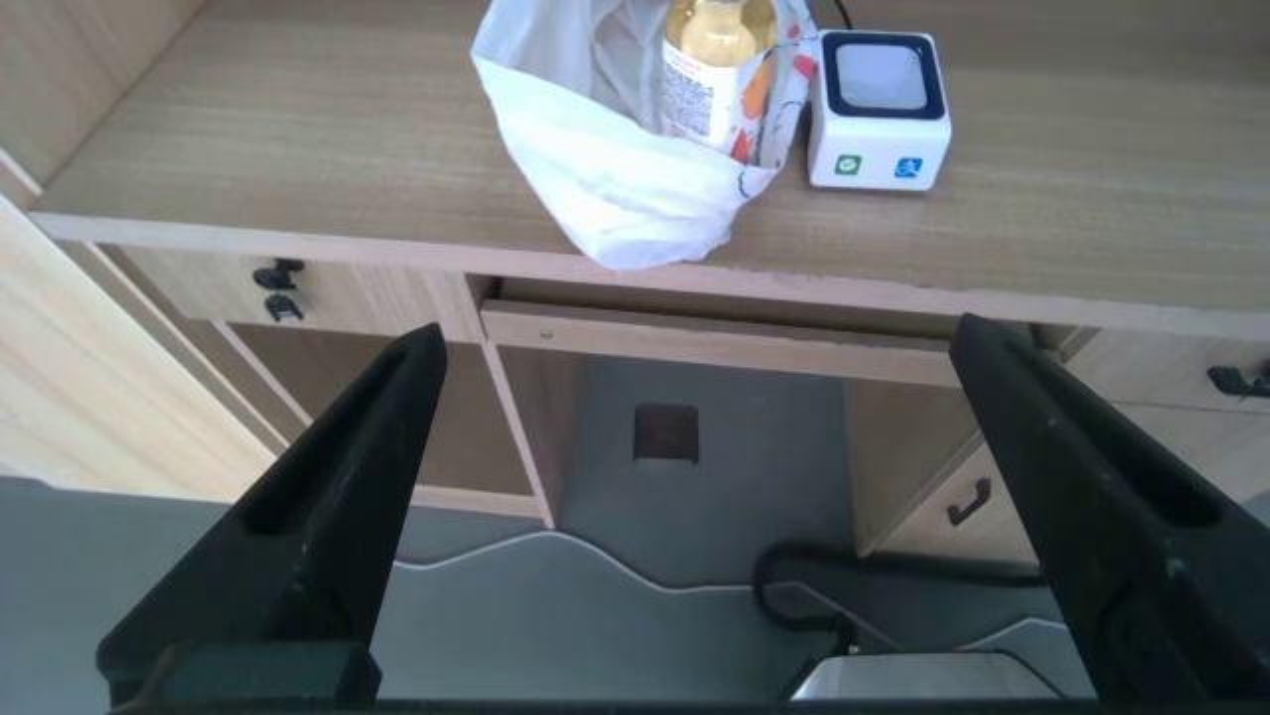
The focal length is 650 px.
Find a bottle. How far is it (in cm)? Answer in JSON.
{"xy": [721, 30], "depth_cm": 37.0}
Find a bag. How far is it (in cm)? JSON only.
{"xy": [641, 191], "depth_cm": 41.4}
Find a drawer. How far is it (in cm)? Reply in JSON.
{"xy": [354, 298], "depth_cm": 55.1}
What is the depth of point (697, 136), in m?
0.424
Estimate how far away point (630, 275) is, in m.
0.468
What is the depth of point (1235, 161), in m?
0.528
